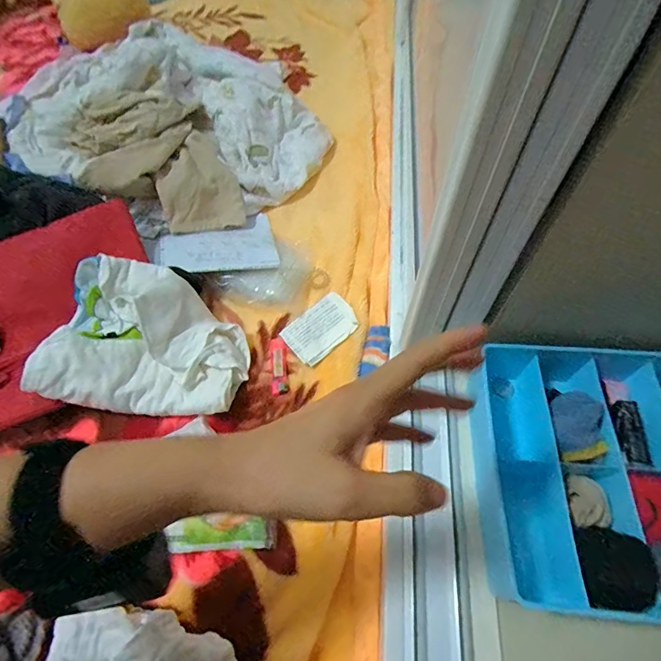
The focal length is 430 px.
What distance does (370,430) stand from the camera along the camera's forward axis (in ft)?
0.695

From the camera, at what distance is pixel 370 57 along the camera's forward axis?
0.947m

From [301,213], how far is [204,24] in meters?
0.649

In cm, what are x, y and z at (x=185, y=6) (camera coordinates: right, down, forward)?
(-34.4, -77.0, 100.2)

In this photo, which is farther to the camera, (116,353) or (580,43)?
(116,353)

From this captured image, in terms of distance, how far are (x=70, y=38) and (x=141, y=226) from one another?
0.548 meters

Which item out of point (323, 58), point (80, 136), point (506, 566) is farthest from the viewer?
point (323, 58)

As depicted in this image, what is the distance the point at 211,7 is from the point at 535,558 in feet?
4.232

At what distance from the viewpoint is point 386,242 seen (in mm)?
653

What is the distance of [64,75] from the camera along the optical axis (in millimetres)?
721

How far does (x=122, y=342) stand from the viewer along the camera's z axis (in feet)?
1.764

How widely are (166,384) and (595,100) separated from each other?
19.73 inches

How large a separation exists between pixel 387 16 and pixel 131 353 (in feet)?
3.255

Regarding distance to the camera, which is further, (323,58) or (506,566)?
(323,58)

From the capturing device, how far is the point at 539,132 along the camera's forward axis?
25.1 centimetres

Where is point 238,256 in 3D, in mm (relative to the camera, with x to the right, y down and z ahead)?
(-138, -112, 639)

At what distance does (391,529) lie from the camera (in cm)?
43.6

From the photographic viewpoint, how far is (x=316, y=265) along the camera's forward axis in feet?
2.175

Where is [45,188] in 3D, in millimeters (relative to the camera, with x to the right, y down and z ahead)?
(-395, -196, 588)

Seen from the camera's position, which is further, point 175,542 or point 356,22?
point 356,22

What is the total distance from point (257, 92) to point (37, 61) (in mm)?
445

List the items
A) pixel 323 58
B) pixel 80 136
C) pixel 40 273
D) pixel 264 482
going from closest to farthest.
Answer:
pixel 264 482
pixel 40 273
pixel 80 136
pixel 323 58

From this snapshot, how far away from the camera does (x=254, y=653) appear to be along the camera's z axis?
0.421 metres
